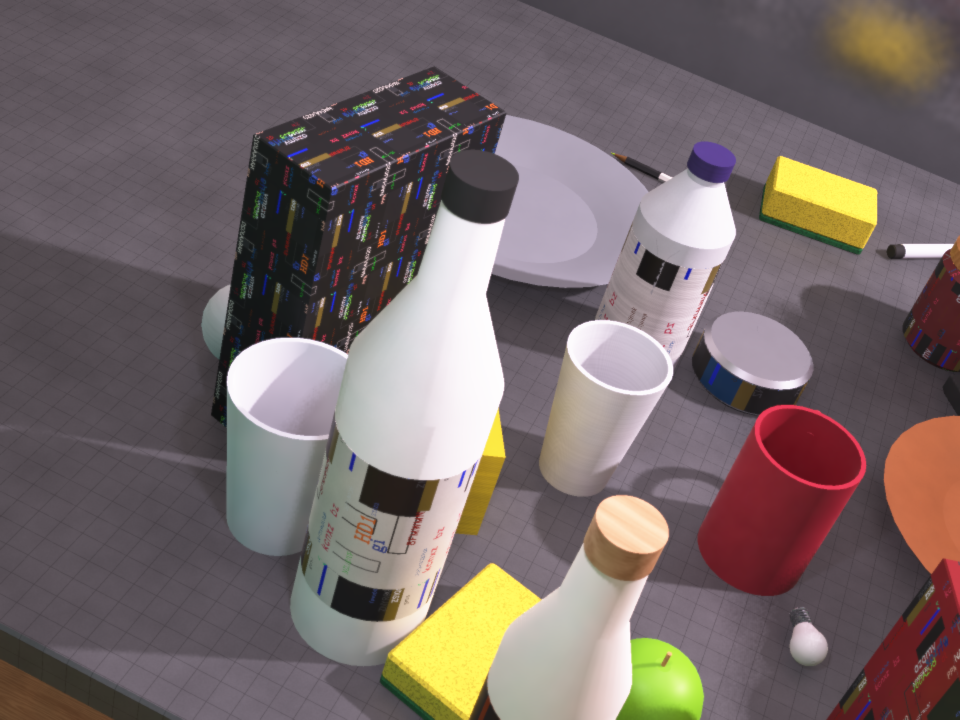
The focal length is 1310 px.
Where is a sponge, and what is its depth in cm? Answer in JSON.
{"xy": [819, 205], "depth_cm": 114.6}
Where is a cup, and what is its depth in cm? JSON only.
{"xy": [597, 408], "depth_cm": 79.3}
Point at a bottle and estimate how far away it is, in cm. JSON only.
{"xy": [407, 433], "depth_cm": 59.9}
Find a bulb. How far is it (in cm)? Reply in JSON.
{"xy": [806, 639], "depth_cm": 78.0}
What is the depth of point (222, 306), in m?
0.832
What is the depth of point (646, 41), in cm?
135.9
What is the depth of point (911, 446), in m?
0.954
